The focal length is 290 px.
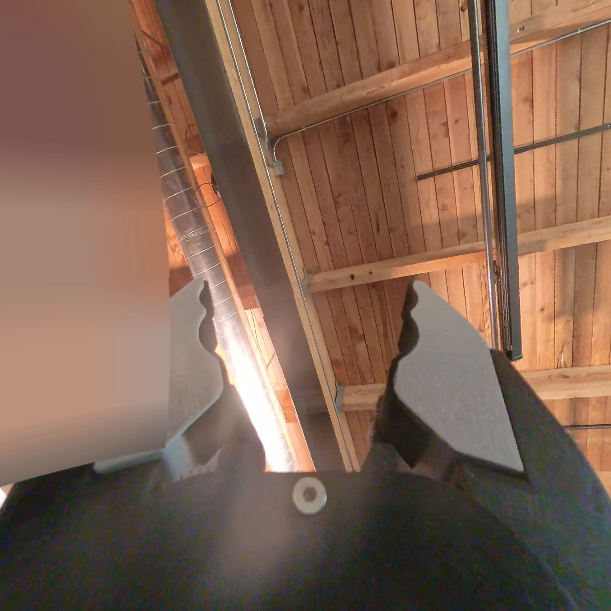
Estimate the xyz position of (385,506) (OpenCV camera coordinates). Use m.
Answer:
(0.013, 0.034, 0.049)

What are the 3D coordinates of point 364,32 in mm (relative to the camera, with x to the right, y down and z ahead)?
(397, -1844, 1893)

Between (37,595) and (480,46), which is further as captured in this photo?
(480,46)

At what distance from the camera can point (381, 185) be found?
223.9 cm

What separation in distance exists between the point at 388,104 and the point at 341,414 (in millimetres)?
2806

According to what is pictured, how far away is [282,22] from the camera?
6.463 ft

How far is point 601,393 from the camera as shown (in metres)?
2.233

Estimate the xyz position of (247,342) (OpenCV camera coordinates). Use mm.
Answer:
(-442, 277, 2208)

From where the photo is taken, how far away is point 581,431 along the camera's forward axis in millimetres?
2705

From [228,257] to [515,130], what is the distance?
2.434 m

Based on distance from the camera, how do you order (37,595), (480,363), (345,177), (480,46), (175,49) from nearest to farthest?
(37,595) → (480,363) → (175,49) → (480,46) → (345,177)

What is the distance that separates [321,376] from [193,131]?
224.6cm

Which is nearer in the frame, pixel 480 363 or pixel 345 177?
pixel 480 363

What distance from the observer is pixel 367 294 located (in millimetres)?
2619

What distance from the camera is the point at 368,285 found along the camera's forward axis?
2.580m

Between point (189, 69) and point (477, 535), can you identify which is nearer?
point (477, 535)

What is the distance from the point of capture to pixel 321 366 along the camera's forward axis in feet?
8.640

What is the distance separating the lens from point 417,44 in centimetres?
185.9

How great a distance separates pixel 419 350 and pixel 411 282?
0.041 m

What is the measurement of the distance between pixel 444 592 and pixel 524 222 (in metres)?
2.723

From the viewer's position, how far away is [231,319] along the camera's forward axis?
6.877ft

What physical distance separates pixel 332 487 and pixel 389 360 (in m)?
2.939

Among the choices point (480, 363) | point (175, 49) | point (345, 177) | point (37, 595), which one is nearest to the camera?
point (37, 595)
